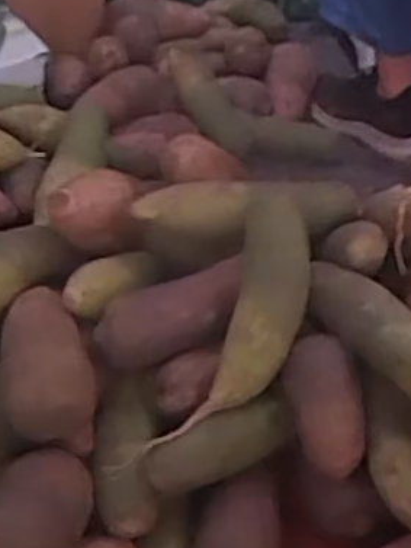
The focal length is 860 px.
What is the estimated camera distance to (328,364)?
0.73 metres

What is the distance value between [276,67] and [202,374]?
78.2cm

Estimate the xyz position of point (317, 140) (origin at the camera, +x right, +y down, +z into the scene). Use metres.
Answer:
(0.161, -0.192, 1.315)

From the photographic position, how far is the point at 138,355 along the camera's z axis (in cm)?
74.8

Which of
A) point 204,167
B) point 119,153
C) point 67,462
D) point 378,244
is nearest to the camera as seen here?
point 67,462

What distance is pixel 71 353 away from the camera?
702 millimetres

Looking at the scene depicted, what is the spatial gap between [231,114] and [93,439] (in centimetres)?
72.0

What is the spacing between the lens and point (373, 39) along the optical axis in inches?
53.88

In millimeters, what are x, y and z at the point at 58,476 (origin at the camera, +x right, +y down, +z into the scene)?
(-114, 157, 655)

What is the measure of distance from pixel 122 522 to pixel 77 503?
0.202 feet

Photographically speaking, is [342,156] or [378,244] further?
[342,156]

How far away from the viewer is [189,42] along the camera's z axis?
1.45 m

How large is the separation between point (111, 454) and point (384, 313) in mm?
253

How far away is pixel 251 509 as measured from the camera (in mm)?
705

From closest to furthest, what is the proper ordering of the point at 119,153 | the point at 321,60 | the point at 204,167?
the point at 204,167
the point at 119,153
the point at 321,60

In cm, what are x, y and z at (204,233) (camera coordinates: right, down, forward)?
(-0.2, -3.7, 82.0)

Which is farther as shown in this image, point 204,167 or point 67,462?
point 204,167

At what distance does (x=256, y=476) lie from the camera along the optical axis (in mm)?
719

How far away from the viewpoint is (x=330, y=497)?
739mm

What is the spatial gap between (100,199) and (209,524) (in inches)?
12.65

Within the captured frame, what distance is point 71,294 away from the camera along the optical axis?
75.2 centimetres

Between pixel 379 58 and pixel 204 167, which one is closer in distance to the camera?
pixel 204 167

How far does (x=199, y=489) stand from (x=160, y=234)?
0.802 ft
